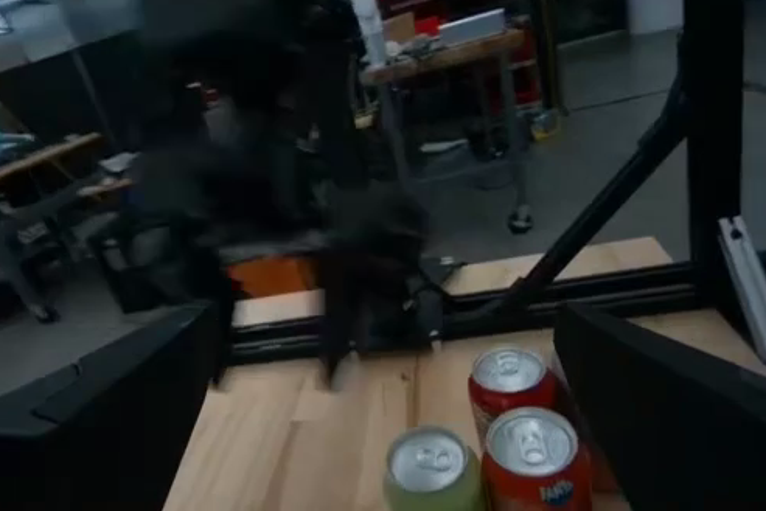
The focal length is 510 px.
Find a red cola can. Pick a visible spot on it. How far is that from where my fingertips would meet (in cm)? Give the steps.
Where the fingertips would meet: at (393, 326), depth ≈ 11.0 cm
Red cola can: at (510, 382), depth ≈ 36.0 cm
Forward = object depth − fingertip depth = 36.0 − 11.0 = 25.0 cm
Right of the fingertips ≈ 10.7 cm
Down from the fingertips ≈ 8.4 cm
Straight-line distance = √(forward² + right² + down²) = √(25.0² + 10.7² + 8.4²) = 28.5 cm
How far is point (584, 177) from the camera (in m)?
2.869
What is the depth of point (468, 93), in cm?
319.4
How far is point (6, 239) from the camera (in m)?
3.138
